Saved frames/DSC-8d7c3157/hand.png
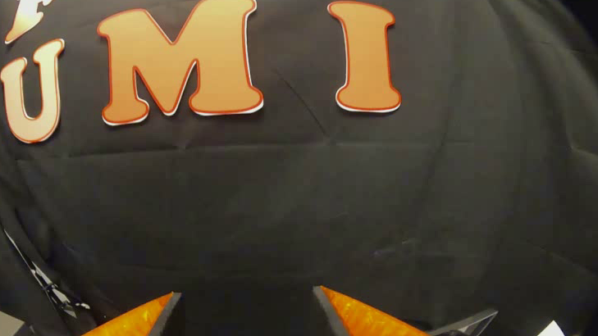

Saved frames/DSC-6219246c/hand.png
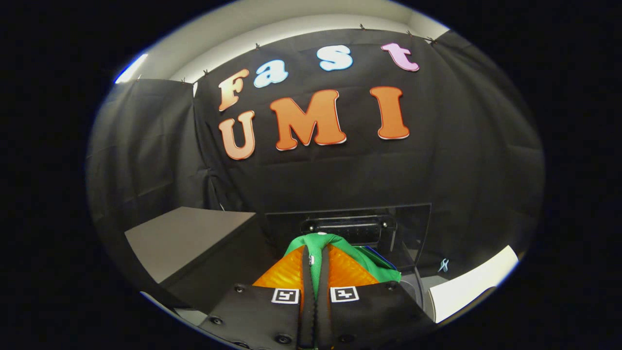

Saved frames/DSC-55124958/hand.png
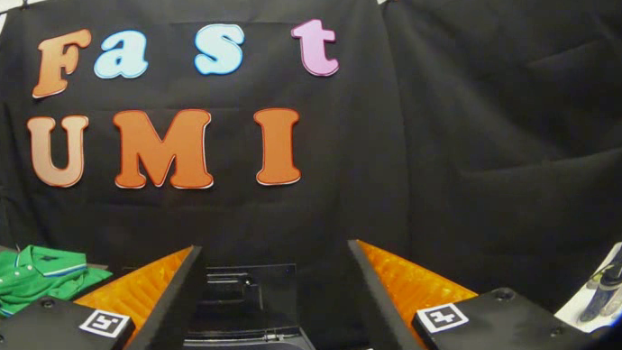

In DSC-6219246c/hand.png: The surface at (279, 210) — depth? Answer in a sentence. The camera is 101.4 centimeters from the surface at (279, 210).
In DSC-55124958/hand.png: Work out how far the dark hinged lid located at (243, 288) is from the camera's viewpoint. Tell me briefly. 61.8 centimeters.
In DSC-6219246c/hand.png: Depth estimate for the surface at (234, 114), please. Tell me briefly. Depth: 89.4 centimeters.
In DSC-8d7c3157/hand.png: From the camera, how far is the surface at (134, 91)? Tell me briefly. Looks like 51.5 centimeters.
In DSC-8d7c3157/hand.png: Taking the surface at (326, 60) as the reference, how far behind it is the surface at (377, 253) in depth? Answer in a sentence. It's 14.2 centimeters farther away.
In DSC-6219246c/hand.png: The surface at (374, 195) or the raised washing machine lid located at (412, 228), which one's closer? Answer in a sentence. The raised washing machine lid located at (412, 228) is the nearer one.
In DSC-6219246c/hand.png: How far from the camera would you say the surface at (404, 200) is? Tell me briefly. Somewhere near 78.5 centimeters.
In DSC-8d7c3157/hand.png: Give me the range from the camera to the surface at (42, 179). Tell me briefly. Estimated at 53.2 centimeters.
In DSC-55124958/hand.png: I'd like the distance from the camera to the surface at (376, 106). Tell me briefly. Maybe 130.3 centimeters.
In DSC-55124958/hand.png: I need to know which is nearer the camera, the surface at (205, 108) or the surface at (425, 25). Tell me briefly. Looks like the surface at (205, 108).
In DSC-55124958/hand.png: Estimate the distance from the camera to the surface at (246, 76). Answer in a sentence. The camera is 111.3 centimeters from the surface at (246, 76).
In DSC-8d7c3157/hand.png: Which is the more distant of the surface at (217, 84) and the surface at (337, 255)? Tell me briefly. Farther: the surface at (337, 255)
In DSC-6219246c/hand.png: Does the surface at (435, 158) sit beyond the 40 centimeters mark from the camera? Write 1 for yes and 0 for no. 1
